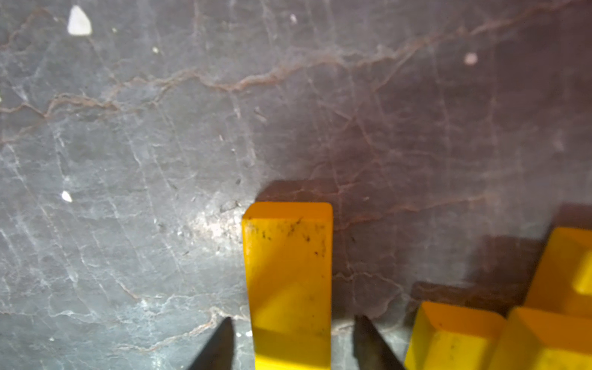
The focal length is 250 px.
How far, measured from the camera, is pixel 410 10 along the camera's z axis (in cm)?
7.6

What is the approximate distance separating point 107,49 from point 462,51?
11.7cm

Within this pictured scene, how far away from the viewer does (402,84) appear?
0.264 feet

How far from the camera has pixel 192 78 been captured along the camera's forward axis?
0.283 feet

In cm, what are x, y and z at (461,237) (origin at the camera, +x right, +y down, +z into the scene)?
(5.8, 1.7, 9.0)

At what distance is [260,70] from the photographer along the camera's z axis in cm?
8.4

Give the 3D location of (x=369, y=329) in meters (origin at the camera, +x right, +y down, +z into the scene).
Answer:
(0.025, 0.046, 0.085)

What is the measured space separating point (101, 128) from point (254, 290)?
3.23 inches

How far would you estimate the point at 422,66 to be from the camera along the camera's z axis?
0.258 ft

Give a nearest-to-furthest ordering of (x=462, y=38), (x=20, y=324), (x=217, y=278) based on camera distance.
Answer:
(x=462, y=38), (x=217, y=278), (x=20, y=324)

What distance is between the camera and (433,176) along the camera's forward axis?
8.6cm

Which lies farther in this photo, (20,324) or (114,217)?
(20,324)

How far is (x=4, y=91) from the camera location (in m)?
0.098

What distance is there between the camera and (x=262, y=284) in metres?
0.084

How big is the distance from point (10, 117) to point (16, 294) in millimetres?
84

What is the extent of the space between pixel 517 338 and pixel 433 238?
0.033m

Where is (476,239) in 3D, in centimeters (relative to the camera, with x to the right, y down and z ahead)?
(6.4, 1.8, 9.0)

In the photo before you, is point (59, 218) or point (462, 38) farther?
point (59, 218)

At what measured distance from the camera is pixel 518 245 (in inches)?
3.48

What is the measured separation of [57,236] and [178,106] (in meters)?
0.085

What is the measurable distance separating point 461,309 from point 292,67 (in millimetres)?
100

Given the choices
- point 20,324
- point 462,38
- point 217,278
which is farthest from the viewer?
point 20,324

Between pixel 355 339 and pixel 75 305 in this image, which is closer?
pixel 355 339
